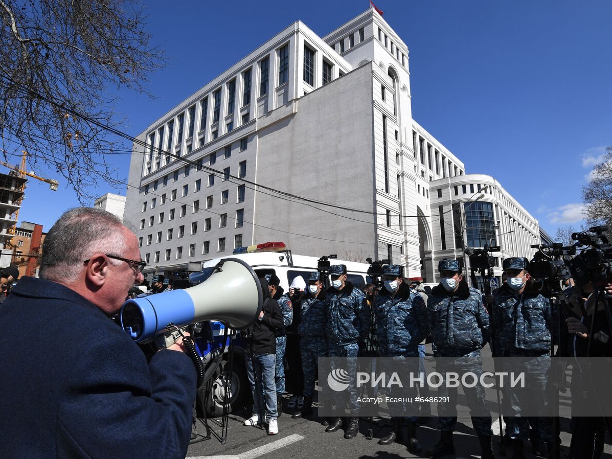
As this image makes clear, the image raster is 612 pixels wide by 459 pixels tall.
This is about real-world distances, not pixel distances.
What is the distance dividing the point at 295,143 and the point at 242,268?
32089mm

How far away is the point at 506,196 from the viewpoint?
236ft

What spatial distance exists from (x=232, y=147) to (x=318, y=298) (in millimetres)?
35925

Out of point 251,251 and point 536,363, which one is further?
point 251,251

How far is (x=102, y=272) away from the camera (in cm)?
145

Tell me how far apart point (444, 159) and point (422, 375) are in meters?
65.4

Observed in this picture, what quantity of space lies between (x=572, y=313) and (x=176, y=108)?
5245 cm

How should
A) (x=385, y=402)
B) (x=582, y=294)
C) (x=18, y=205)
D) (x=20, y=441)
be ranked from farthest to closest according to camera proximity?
1. (x=18, y=205)
2. (x=385, y=402)
3. (x=582, y=294)
4. (x=20, y=441)

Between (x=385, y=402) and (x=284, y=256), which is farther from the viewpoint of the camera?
(x=284, y=256)

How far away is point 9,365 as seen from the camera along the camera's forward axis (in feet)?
3.55

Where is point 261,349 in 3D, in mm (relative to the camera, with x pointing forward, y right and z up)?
(5084, -627, -1710)

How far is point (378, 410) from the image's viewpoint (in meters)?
5.65

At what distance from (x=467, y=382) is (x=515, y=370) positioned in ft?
2.06

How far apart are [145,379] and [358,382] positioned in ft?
15.2

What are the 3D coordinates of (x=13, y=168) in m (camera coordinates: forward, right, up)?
(5.89, -4.68, 0.98)

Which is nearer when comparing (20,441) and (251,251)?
(20,441)

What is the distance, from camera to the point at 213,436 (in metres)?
4.66

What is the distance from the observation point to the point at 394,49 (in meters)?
39.6

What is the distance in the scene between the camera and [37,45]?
5.52 meters

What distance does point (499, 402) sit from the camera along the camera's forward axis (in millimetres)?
3844

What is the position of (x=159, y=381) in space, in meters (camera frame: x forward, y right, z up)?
(1.34, -0.54, -0.56)

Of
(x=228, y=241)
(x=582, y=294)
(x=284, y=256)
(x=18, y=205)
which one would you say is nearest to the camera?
(x=582, y=294)

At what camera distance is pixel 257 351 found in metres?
5.08
